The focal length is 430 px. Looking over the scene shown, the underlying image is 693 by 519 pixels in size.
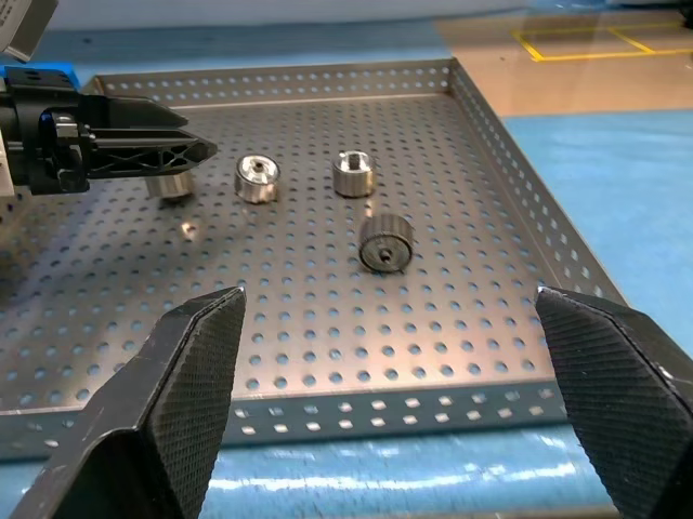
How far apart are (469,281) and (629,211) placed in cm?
16.2

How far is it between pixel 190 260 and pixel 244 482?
16.1 centimetres

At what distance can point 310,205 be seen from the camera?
13.48 inches

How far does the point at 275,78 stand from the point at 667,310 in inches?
16.57

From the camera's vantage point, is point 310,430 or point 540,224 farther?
point 540,224

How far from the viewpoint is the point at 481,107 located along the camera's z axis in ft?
1.328

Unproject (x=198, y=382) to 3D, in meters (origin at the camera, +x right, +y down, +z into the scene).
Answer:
(-0.024, 0.020, 0.072)

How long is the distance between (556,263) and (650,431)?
9.04 inches

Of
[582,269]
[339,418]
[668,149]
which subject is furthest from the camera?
[668,149]

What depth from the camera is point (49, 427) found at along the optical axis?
18.8 cm

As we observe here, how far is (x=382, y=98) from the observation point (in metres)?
0.494

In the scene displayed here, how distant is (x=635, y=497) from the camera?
0.067 meters

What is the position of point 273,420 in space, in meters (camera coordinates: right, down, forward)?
(-0.031, 0.072, 0.194)

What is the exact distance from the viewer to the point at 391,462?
195mm

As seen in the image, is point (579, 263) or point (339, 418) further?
point (579, 263)

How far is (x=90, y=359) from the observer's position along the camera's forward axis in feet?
0.781

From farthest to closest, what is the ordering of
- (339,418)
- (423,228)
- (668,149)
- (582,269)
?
(668,149), (423,228), (582,269), (339,418)

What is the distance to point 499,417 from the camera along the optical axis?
0.666 feet

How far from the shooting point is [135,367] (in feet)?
0.216

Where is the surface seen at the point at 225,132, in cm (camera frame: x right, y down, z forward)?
(-12.0, -13.4, 44.0)

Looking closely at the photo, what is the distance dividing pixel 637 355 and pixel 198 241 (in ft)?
0.955

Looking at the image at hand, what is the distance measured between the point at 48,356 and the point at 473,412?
0.765 feet

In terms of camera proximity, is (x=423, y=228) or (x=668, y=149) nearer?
(x=423, y=228)
